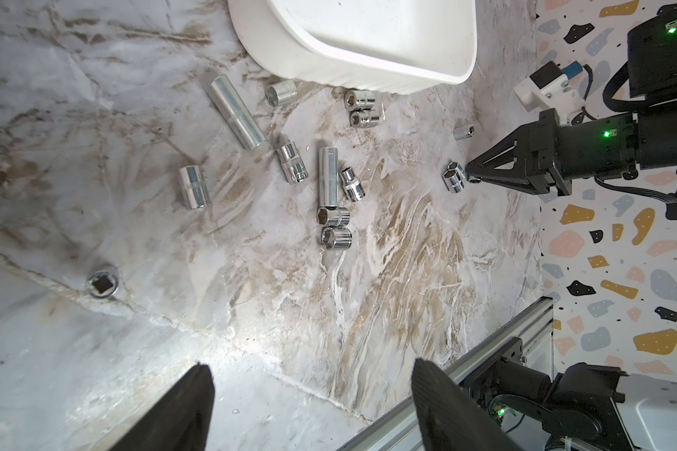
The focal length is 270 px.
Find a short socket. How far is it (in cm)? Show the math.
Position in the image: (351, 183)
Opposite edges: (345, 168), (357, 200)
Span in the image = √((357 - 345)² + (200 - 168)²) = 34 px
Real span ≈ 3.0 cm
Distance = focal length × real span / span in the image = 270 × 3.0 / 34 = 23.8 cm
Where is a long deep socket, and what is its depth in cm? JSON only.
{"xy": [222, 92], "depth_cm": 17.9}
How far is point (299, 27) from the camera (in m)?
0.15
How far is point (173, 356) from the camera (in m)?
0.18
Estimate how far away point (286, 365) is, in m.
0.22
